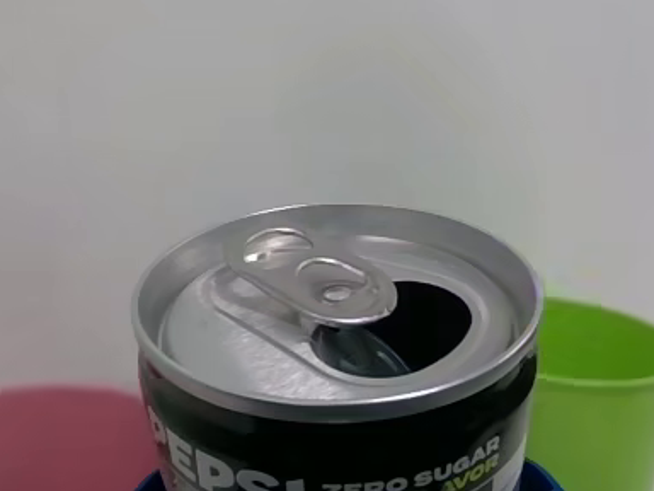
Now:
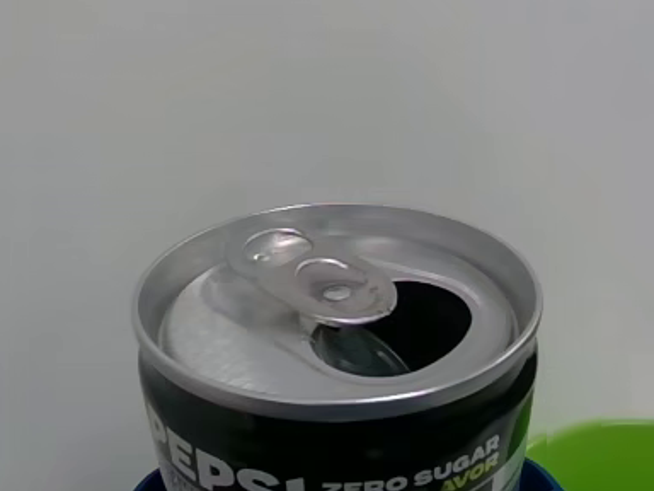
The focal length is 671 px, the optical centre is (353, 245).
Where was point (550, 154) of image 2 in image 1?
[513, 115]
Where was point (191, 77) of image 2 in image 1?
[317, 24]
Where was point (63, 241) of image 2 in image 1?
[250, 85]
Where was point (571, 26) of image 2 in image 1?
[532, 40]
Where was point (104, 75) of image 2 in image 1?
[280, 15]
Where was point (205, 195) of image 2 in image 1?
[314, 81]
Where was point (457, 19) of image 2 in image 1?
[457, 23]
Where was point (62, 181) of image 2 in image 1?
[255, 58]
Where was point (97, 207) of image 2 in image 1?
[267, 74]
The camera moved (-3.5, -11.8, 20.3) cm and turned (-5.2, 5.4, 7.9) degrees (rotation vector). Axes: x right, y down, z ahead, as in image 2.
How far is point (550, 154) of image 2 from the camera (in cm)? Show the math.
Match in image 1: (513, 115)
Lens distortion: small
Corrected for the turn = (513, 115) rotated by (5.2, -5.4, -7.9) degrees = (427, 37)
Disparity in x = 427 - 550 = -123 px
Pixels from centre = 427 - 353 = 74 px
Depth = (focal length * move right - pixels from centre * move ahead) / disparity = (671 * (-3.5) - 74 * 20.3) / (-123) = (-2348.5 - 1502.2) / (-123) = -3850.7 / (-123) = 31.3 cm
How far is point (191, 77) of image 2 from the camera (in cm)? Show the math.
Match in image 1: (317, 24)
Lens distortion: small
Corrected for the turn = (317, 24) rotated by (5.2, -5.4, -7.9) degrees = (215, -37)
Disparity in y = -37 - 77 = -114 px
Pixels from centre = -37 - 245 = -282 px
Depth = (focal length * move down - pixels from centre * move ahead) / disparity = (671 * (-11.8) - (-282) * 20.3) / (-114) = (-7917.8 - (-5724.6)) / (-114) = -2193.2 / (-114) = 19.2 cm
